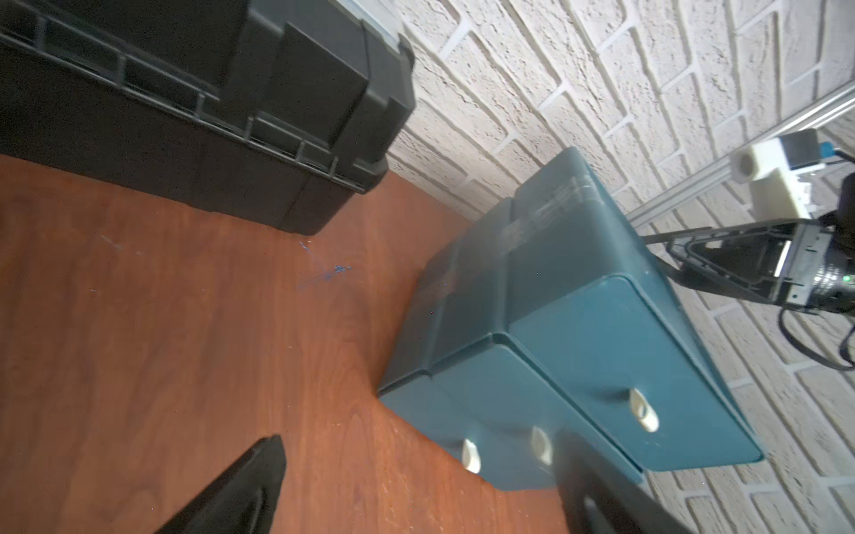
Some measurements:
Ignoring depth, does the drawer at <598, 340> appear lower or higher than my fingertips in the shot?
higher

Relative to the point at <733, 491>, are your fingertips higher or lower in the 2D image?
higher

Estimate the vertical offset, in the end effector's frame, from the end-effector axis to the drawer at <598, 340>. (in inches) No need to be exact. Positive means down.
1

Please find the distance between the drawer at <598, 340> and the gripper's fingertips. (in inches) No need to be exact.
5

